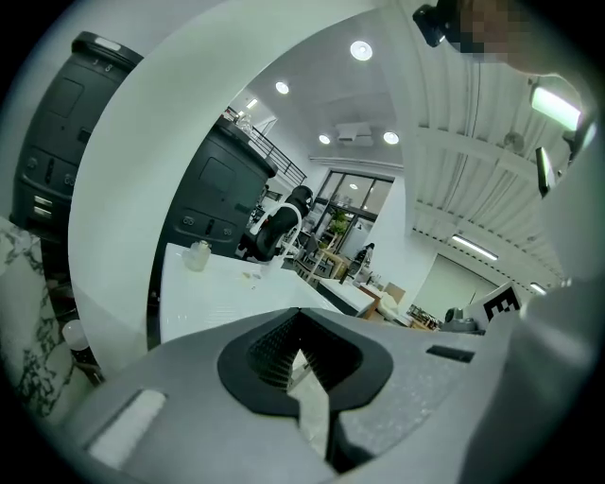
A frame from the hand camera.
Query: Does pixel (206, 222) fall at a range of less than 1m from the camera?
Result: Yes.
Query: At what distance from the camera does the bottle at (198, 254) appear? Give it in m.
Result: 0.39m.
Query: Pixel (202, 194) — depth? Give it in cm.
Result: 57cm.
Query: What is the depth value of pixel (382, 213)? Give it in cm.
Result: 481cm.
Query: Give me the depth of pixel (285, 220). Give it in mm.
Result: 1330mm.
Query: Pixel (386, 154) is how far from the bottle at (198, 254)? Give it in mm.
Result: 6572mm.
